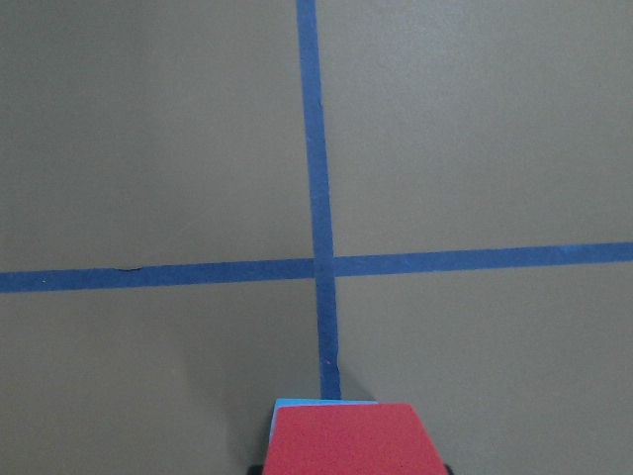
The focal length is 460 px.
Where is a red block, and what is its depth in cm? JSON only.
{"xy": [372, 439], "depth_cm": 15.2}
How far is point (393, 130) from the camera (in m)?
0.237
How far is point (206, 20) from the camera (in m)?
0.237
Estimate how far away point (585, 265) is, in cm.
23.6
